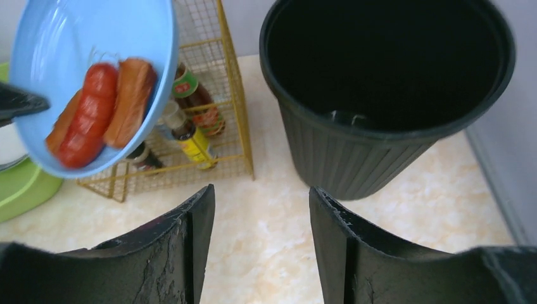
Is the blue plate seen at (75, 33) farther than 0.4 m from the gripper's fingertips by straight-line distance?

No

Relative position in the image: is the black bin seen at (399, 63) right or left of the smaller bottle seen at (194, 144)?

right

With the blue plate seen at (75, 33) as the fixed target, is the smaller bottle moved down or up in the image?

up

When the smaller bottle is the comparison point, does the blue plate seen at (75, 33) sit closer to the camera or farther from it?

closer

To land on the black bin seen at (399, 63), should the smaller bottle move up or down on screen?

up

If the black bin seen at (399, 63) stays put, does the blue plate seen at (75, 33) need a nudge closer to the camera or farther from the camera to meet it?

farther

